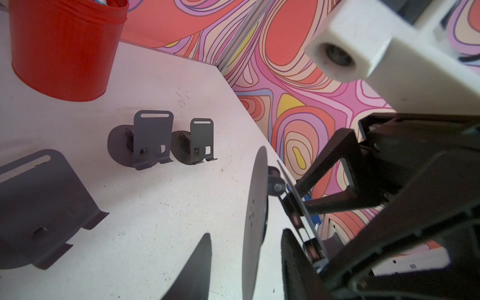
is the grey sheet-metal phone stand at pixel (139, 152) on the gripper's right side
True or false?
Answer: False.
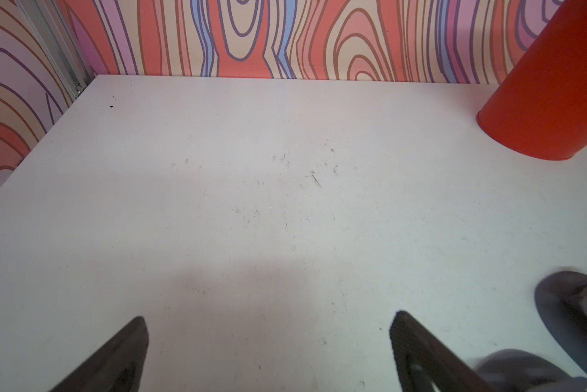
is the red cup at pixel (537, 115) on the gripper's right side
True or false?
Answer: True.
